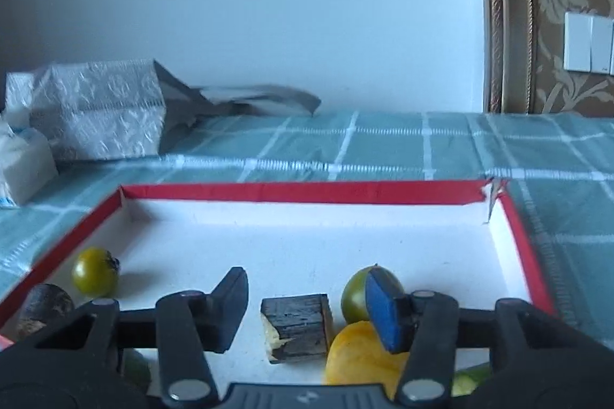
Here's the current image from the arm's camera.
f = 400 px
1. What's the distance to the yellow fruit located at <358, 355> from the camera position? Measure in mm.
167
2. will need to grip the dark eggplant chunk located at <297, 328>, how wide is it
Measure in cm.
3.3
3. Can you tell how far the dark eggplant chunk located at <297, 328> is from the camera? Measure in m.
0.180
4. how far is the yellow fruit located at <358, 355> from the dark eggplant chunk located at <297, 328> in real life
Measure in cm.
3.2
